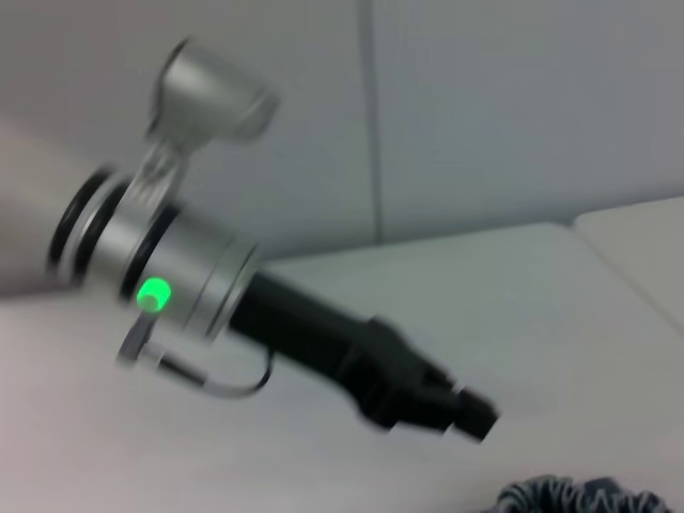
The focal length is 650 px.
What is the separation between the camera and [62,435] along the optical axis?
0.45 m

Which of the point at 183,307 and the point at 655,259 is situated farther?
the point at 655,259

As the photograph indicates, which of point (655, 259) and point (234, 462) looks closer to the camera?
point (234, 462)

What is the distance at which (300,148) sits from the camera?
2.006 feet

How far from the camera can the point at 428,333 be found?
529 mm

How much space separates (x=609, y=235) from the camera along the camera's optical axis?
642 mm

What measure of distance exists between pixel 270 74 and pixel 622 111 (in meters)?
0.34

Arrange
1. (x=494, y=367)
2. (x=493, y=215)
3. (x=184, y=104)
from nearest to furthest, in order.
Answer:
(x=184, y=104) < (x=494, y=367) < (x=493, y=215)

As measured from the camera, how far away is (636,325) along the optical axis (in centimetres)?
53.1

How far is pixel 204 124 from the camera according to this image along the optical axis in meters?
0.28

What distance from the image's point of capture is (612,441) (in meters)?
0.43

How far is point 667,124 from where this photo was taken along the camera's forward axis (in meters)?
0.65

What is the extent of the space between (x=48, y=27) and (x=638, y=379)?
20.44 inches

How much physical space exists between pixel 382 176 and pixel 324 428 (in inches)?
11.08

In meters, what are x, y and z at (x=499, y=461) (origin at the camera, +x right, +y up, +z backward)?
(0.098, -0.132, -0.423)

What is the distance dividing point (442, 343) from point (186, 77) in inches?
12.67

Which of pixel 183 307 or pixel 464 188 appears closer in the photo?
pixel 183 307

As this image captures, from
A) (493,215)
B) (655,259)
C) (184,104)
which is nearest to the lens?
(184,104)

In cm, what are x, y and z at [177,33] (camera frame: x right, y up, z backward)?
(-13.9, 18.4, -53.3)

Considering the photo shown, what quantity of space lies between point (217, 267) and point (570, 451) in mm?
273

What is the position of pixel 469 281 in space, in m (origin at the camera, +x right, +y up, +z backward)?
(0.111, -0.021, -0.588)

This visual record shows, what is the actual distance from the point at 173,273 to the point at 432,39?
37.6cm

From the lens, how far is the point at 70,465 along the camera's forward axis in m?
0.43
